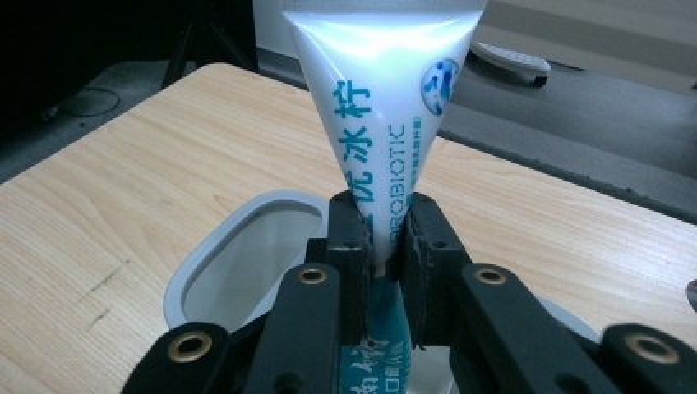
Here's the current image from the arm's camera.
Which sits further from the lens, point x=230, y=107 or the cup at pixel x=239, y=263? Between point x=230, y=107 and the cup at pixel x=239, y=263, the one that lies farther from the camera is point x=230, y=107.
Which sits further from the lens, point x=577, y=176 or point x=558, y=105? Between point x=577, y=176 and point x=558, y=105, the one that lies farther from the camera is point x=558, y=105.
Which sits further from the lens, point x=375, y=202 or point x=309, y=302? Between point x=375, y=202 and point x=309, y=302, the one that lies farther from the camera is point x=375, y=202.
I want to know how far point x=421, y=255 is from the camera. From where the picture was taken, point x=421, y=255 is about 8.0 centimeters away.
